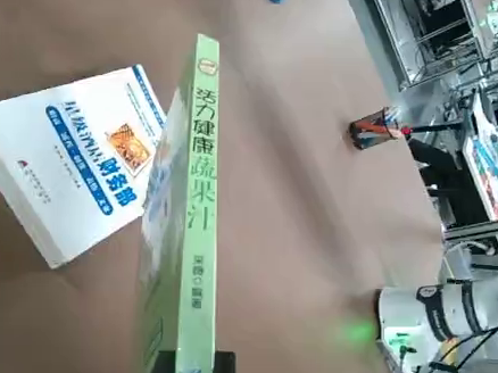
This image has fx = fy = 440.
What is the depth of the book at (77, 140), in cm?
47.7
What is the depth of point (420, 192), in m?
1.45
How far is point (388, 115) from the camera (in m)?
1.10
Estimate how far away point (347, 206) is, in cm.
103.7
